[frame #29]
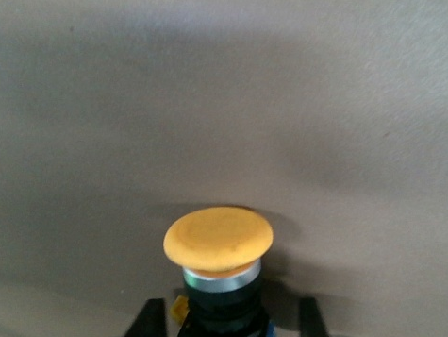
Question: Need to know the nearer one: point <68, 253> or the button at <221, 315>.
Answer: the button at <221, 315>

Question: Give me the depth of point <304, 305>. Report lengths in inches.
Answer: about 5.6 inches

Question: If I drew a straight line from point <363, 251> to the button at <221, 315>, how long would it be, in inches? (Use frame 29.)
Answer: about 2.4 inches

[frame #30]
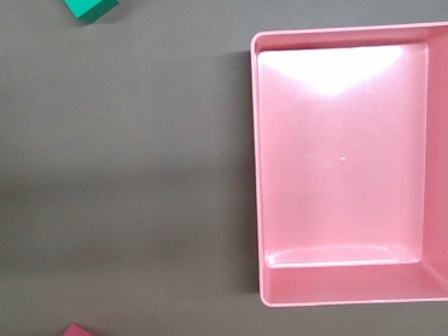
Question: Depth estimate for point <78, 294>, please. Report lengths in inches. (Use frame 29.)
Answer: about 6.9 inches

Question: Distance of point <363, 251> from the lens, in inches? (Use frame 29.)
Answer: about 5.5 inches

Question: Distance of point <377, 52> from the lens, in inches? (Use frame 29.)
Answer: about 4.7 inches

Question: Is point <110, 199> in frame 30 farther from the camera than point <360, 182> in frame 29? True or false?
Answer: true

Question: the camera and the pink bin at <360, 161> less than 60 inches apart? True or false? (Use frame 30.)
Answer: true

